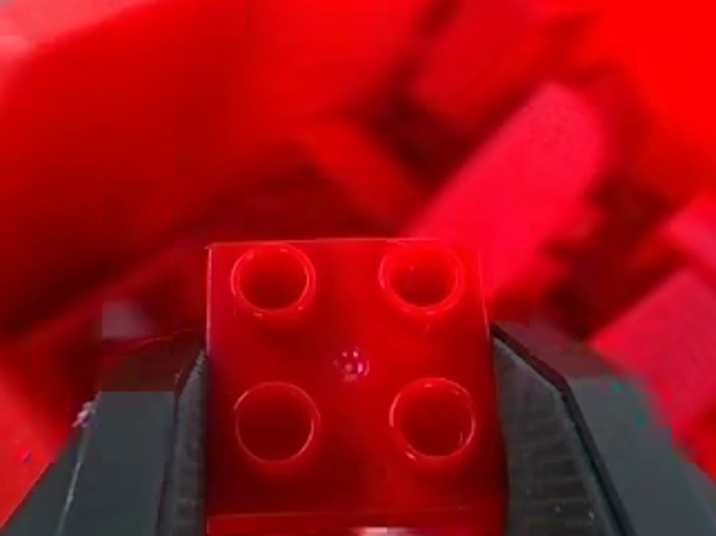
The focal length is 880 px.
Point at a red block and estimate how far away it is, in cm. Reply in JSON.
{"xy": [347, 383], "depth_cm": 9.1}
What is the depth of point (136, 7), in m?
0.117
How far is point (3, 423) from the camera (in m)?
0.117
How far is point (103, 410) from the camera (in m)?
0.075
